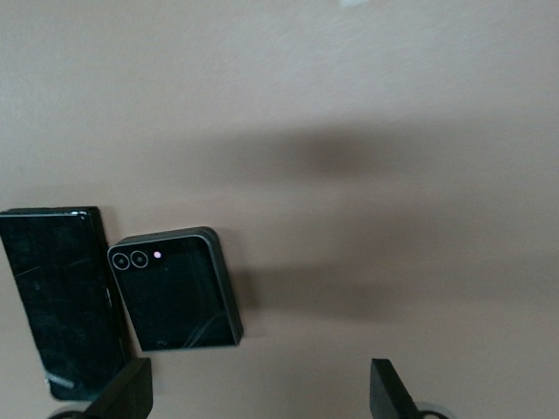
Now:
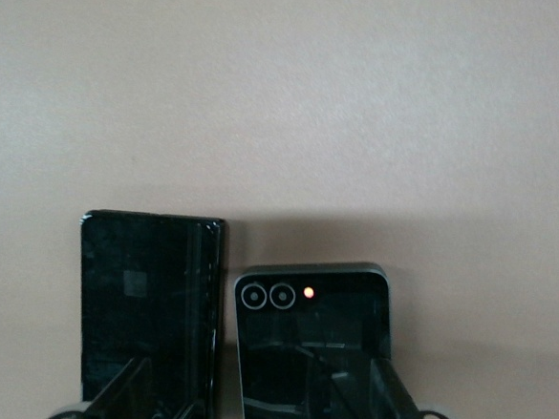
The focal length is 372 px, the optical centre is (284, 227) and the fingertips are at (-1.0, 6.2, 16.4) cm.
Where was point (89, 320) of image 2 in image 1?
[22, 288]
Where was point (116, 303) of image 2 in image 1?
[36, 275]
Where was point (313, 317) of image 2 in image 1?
[165, 272]
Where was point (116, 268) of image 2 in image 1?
[28, 251]
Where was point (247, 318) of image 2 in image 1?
[121, 276]
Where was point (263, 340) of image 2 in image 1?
[136, 289]
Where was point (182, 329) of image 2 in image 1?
[83, 288]
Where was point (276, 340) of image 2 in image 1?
[145, 288]
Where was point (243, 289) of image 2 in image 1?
[112, 257]
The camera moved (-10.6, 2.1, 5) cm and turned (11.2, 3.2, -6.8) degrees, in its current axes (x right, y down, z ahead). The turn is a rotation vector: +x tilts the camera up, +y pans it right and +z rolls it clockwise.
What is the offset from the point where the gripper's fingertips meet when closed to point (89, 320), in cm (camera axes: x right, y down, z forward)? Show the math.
In image 1: (22, 288)
Lens distortion: small
Corrected for the turn = (22, 288) rotated by (-11.2, -3.2, 6.8) degrees = (-34, 334)
Parallax in x = -34 - 89 = -123 px
Pixels from centre = -34 - 284 = -318 px
Depth = (focal length · move right - pixels from centre · move ahead) / parallax = (372 · (-10.6) - (-318) · 5) / (-123) = (-3943.2 - (-1590)) / (-123) = -2353.2 / (-123) = 19.1 cm
Right of the camera ≈ -10.2 cm
Down from the camera ≈ 4.8 cm
Offset = (right, down, depth) - fingertips = (-10.2, 4.8, 19.1) - (-1.0, 6.2, 16.4) = (-9.2, -1.4, 2.7) cm
Between the fingers? no
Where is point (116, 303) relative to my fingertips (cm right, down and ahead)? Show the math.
In image 1: (36, 275)
Lens distortion: small
Corrected for the turn = (36, 275) rotated by (-11.2, -3.2, 6.8) degrees = (-15, 321)
Parallax in x = -15 - 116 = -131 px
Pixels from centre = -15 - 284 = -299 px
Depth = (focal length · move right - pixels from centre · move ahead) / parallax = (372 · (-10.6) - (-299) · 5) / (-131) = (-3943.2 - (-1495)) / (-131) = -2448.2 / (-131) = 18.7 cm
Right of the camera = (x - centre x) · depth / focal length = (116 - 284) · 18.7 / 372 = -8.4 cm
Down from the camera = (y - centre y) · depth / focal length = (303 - 227) · 18.7 / 372 = 3.8 cm
Offset = (right, down, depth) - fingertips = (-8.4, 3.8, 18.7) - (-1.0, 6.2, 16.4) = (-7.4, -2.4, 2.3) cm
Between the fingers? no
